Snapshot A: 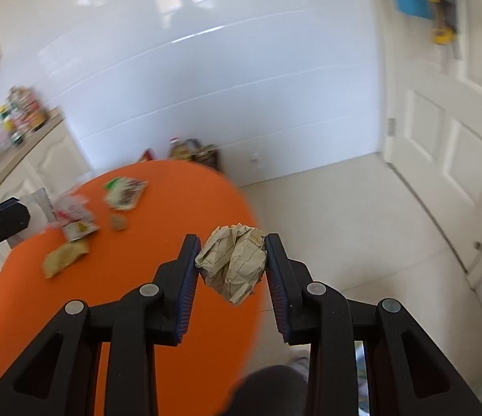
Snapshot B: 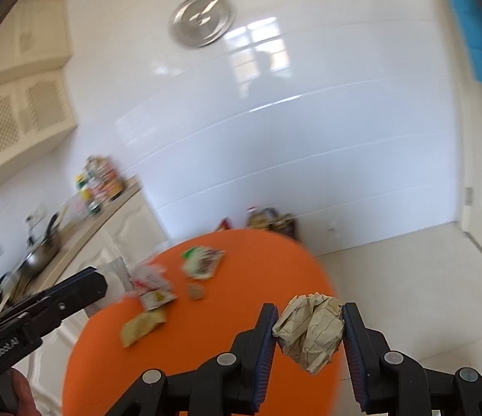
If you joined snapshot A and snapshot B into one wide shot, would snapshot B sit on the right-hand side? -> no
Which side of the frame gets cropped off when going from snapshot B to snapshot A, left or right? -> left
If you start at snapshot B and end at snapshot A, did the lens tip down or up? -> down
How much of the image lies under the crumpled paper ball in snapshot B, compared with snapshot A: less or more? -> less
